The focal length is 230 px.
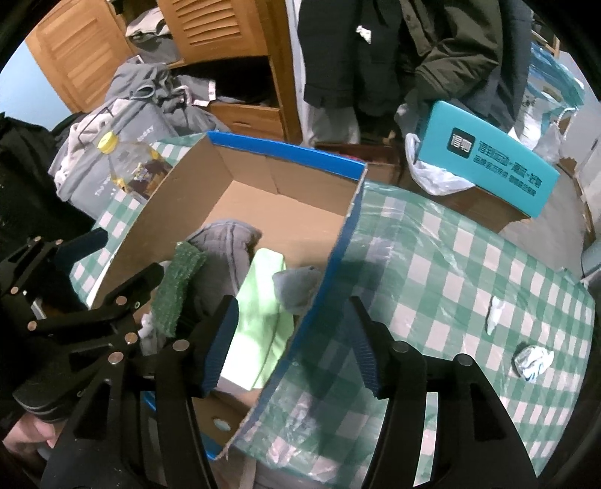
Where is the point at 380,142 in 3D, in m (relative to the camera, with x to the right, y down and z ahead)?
(0.310, -0.350, 0.708)

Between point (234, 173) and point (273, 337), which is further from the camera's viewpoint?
point (234, 173)

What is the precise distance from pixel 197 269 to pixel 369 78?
0.490 meters

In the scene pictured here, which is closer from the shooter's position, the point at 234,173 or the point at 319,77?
the point at 234,173

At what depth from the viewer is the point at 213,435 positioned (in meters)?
0.154

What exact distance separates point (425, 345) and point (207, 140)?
0.401m

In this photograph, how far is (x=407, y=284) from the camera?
26.1cm

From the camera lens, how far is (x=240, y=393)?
242 millimetres

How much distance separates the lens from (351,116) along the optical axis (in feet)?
2.238

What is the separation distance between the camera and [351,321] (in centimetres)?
10.5

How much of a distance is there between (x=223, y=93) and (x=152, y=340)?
3.168 ft

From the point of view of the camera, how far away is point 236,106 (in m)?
0.759

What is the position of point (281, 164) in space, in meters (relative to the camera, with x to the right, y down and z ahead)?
(-0.012, -0.099, 0.279)

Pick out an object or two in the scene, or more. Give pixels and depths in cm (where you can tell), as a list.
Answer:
- teal box (488, 169)
- yellow-capped bottle (128, 166): 25.2 cm
- small grey cloth (297, 288): 24.3 cm
- small white scrap (496, 312)
- light green cloth (263, 297): 26.5 cm
- green checked tablecloth (451, 263): 26.4 cm

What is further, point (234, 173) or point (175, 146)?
point (175, 146)

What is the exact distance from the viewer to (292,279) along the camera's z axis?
248 millimetres

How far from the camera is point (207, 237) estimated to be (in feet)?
0.897

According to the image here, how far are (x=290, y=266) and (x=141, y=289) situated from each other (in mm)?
204
